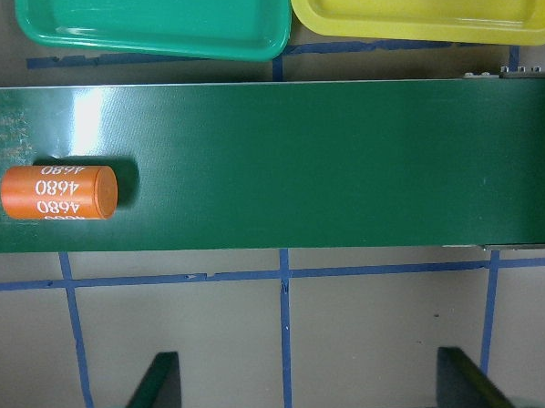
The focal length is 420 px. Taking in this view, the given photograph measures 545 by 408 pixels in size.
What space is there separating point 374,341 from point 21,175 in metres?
0.414

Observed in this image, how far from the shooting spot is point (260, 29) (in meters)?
0.413

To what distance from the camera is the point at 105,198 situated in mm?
369

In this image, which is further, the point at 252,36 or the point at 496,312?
the point at 496,312

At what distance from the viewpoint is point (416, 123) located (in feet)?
1.219

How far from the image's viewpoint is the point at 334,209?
390mm

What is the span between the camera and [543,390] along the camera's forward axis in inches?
20.68

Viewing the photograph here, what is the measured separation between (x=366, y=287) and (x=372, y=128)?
201 millimetres

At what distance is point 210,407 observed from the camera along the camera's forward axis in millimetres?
531

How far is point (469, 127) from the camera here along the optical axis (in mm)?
372

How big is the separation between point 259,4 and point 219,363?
407 millimetres

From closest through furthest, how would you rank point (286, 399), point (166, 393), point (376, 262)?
point (166, 393) < point (376, 262) < point (286, 399)

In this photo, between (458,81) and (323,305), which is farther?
(323,305)

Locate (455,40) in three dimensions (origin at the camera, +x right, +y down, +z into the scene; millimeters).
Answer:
(171, -153, 391)

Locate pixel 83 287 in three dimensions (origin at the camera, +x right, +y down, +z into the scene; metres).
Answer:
(-0.218, 0.096, 0.488)

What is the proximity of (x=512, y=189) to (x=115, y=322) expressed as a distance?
0.450 metres

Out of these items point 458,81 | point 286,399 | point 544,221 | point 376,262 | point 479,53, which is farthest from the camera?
point 286,399

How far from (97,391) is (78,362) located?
0.151 ft

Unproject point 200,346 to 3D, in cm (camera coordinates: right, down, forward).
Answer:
(-8.6, 17.2, 50.8)

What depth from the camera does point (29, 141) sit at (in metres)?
0.380

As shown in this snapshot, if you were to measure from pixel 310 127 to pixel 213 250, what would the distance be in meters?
0.188

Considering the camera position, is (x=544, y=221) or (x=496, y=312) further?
(x=496, y=312)

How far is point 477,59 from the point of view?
425mm
